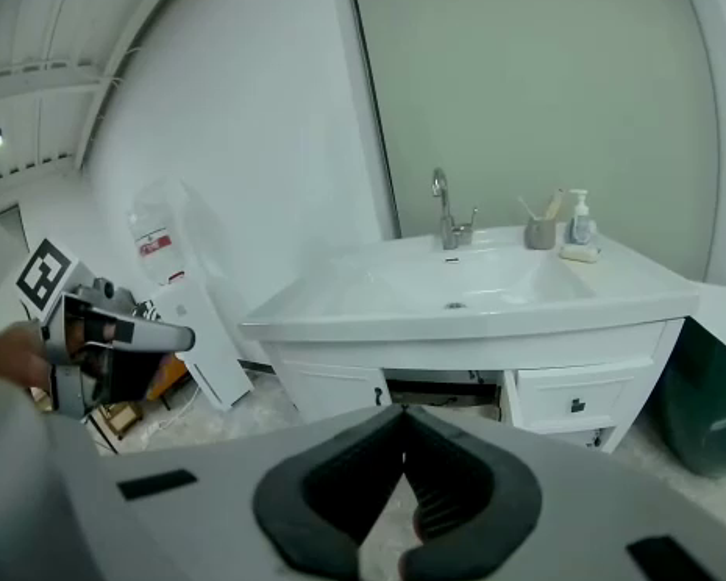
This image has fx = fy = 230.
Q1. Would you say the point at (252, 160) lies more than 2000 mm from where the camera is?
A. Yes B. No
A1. B

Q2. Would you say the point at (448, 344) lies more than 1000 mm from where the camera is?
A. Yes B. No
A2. B

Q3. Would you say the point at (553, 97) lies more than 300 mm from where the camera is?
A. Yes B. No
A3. A

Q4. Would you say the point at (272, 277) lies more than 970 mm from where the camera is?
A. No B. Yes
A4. B

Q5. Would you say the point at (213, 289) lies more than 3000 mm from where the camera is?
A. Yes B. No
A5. B

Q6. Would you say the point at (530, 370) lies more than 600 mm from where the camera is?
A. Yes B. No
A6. B

